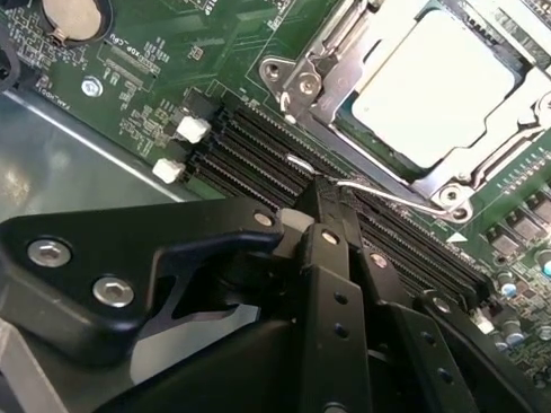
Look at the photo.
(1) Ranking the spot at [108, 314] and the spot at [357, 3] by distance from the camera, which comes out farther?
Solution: the spot at [357, 3]
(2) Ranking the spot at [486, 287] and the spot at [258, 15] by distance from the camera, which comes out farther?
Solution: the spot at [486, 287]
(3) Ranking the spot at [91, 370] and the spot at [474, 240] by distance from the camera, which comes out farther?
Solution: the spot at [474, 240]
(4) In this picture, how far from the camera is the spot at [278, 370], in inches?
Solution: 2.9 inches
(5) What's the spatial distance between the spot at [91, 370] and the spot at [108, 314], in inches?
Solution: 0.4 inches
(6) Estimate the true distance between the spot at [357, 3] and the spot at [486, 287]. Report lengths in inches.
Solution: 5.0 inches
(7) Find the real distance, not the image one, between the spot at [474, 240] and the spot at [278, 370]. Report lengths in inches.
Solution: 5.5 inches
